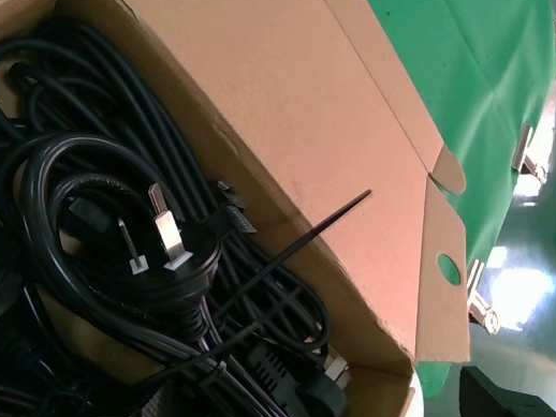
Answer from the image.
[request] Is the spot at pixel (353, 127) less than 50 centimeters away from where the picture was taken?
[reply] Yes
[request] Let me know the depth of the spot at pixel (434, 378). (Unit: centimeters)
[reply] 34.9 centimeters
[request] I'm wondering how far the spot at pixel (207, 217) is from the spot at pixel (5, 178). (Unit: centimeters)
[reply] 7.1 centimeters
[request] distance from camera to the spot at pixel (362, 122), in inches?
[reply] 10.6 inches
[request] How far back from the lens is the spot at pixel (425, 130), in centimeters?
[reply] 35.5 centimeters
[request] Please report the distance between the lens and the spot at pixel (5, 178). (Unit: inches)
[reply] 5.7 inches
